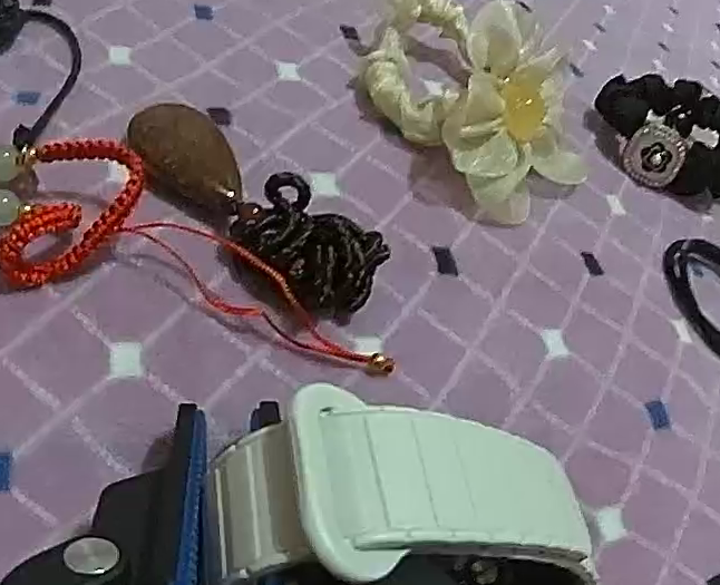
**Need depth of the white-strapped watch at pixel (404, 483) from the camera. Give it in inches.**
3.3 inches

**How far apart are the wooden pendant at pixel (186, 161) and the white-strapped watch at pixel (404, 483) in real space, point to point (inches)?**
4.0 inches

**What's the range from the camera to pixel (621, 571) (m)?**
0.141 metres

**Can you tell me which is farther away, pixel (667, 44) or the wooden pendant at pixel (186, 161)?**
Pixel (667, 44)

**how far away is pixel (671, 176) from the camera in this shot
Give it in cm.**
23.3 centimetres

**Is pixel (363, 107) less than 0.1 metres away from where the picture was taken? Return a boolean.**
False

